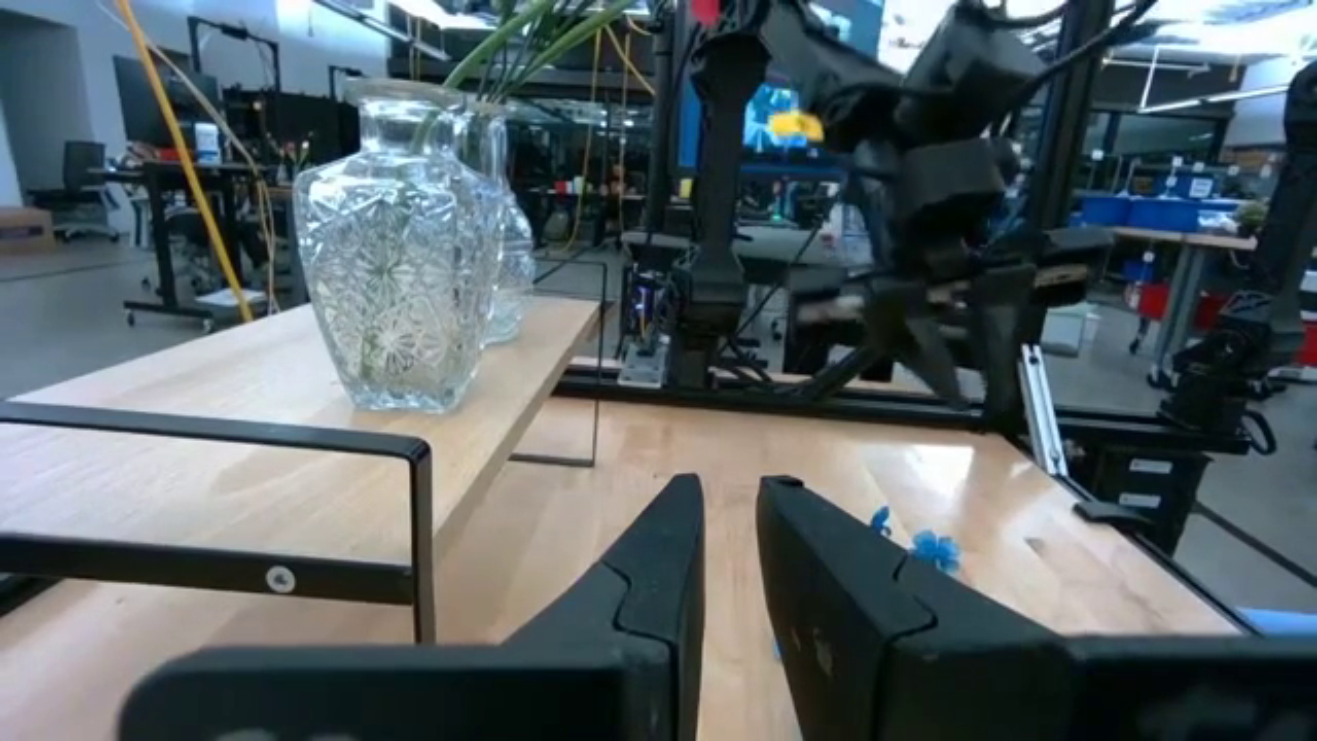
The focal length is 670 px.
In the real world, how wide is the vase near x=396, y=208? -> approximately 7 cm
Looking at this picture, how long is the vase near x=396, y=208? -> approximately 13 cm
